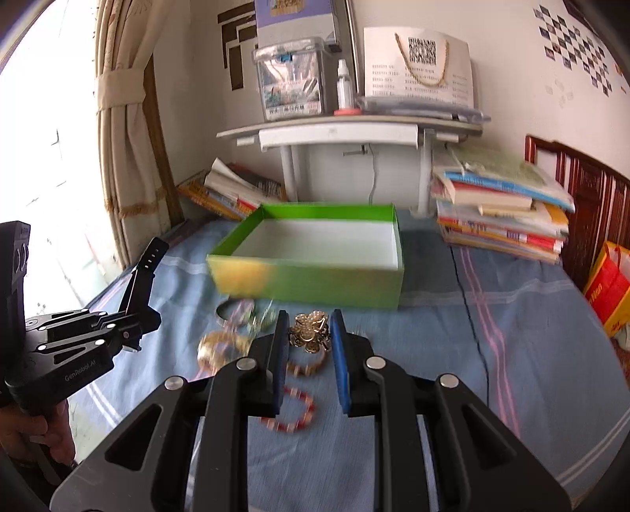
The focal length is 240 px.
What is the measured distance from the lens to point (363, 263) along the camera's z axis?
1.316 feet

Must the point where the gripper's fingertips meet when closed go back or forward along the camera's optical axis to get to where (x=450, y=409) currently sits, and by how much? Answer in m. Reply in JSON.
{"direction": "back", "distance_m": 0.079}

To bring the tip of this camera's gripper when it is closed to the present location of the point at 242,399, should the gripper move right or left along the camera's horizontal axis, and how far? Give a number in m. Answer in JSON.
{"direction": "left", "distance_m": 0.022}

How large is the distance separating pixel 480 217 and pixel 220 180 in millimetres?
560

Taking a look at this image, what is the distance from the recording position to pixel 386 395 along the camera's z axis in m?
0.061

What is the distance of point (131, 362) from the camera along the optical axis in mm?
249

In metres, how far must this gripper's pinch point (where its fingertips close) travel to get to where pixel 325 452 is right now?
0.146

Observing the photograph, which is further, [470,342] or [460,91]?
[460,91]

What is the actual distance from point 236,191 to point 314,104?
0.273m

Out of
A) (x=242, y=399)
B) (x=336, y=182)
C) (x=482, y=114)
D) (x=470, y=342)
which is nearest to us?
(x=242, y=399)

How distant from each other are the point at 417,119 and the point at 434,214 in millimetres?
323

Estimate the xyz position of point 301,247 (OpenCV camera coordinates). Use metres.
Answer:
(-0.019, -0.017, 0.461)

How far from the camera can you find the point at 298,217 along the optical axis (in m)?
0.491

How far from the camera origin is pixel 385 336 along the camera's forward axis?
0.275m

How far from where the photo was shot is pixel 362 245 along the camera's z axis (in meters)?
0.448

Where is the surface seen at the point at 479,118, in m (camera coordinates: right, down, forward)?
(0.275, -0.225, 0.278)

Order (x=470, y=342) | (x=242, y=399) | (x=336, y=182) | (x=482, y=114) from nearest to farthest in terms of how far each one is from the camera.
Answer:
(x=242, y=399) → (x=470, y=342) → (x=482, y=114) → (x=336, y=182)

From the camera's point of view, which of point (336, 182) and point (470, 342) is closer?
point (470, 342)

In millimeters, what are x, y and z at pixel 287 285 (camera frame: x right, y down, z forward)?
(-33, 39, 323)

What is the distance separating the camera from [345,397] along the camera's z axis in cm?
6.8

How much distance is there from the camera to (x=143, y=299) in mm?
168

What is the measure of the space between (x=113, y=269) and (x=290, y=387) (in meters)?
0.565

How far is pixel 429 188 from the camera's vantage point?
1.696 feet

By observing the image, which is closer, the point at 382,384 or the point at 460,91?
the point at 382,384

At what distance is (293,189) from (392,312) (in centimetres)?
43.6

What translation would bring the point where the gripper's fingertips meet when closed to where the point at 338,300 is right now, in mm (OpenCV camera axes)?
(35, 22, 187)

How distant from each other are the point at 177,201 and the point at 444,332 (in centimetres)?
67.6
